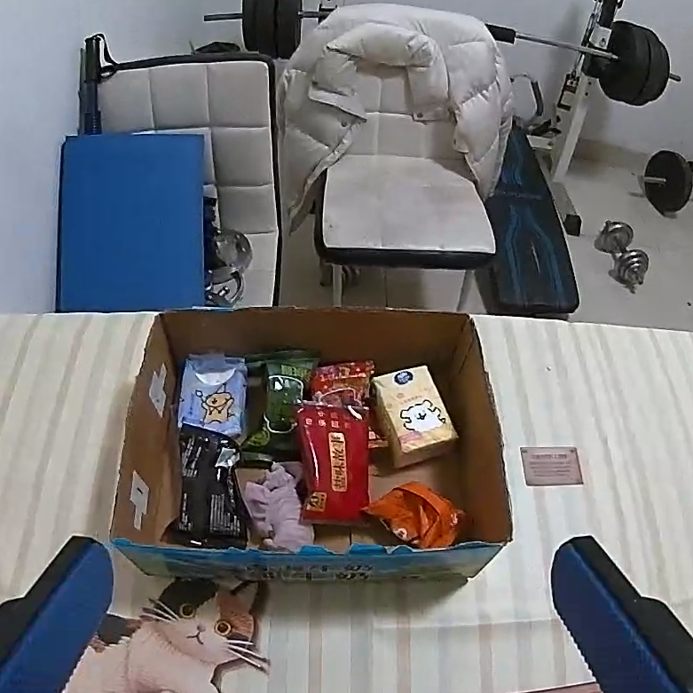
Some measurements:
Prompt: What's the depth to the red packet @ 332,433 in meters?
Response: roughly 0.498 m

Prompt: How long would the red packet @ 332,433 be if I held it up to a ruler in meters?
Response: roughly 0.108 m

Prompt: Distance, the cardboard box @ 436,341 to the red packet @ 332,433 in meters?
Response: roughly 0.153 m

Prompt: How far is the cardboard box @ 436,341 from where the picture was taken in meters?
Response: roughly 0.557 m

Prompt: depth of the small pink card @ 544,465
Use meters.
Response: roughly 0.555 m

